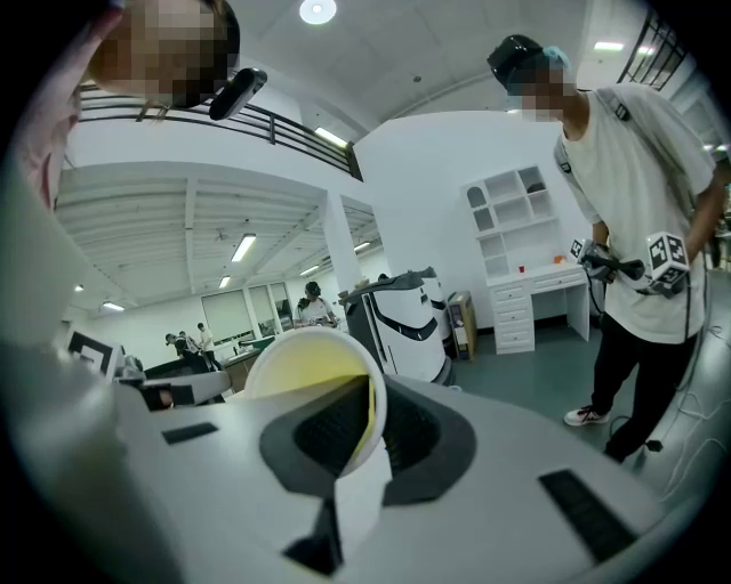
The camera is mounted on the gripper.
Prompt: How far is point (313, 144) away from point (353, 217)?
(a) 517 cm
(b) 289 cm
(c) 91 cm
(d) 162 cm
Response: (d)

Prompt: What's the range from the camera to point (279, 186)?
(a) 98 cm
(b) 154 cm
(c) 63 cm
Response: (b)

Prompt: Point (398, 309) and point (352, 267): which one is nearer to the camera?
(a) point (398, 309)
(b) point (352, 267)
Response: (a)

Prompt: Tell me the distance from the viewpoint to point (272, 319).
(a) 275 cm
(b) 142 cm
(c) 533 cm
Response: (c)

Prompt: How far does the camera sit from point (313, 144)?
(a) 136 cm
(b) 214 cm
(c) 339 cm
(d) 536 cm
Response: (b)

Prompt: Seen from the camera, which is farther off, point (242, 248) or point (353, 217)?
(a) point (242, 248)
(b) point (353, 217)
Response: (b)

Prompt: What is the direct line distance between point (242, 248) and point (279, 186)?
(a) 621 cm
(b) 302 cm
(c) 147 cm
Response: (c)

